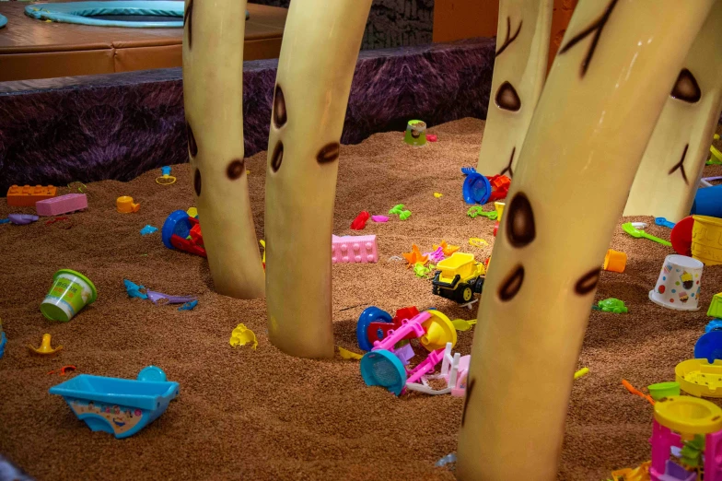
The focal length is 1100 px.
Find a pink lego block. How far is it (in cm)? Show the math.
Location: (62, 205)
Edges: (36, 208), (87, 200)
Size in pixels = √((87 - 36)² + (208 - 200)²) = 52 px
Physical size ≈ 17.2 cm
Distance = focal length · physical size / size in pixels = 1100 · 17.2 / 52 = 363.8 cm
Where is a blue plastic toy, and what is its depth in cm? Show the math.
Location: (118, 400)
Edges: (51, 393), (177, 394)
Size in pixels = √((177 - 51)² + (394 - 393)²) = 126 px
Physical size ≈ 27.7 cm
Distance = focal length · physical size / size in pixels = 1100 · 27.7 / 126 = 241.8 cm
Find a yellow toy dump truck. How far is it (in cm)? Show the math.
Location: (459, 277)
Edges: (432, 292), (483, 264)
Size in pixels = √((483 - 432)² + (292 - 264)²) = 58 px
Physical size ≈ 16.2 cm
Distance = focal length · physical size / size in pixels = 1100 · 16.2 / 58 = 307.2 cm
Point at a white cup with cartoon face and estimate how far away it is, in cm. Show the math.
Location: (679, 283)
Edges: (669, 308), (689, 257)
Size in pixels = √((689 - 669)² + (308 - 257)²) = 55 px
Physical size ≈ 14.8 cm
Distance = focal length · physical size / size in pixels = 1100 · 14.8 / 55 = 296.0 cm
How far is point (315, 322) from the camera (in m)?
2.69
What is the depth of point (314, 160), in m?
2.57
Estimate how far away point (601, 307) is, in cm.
301.8
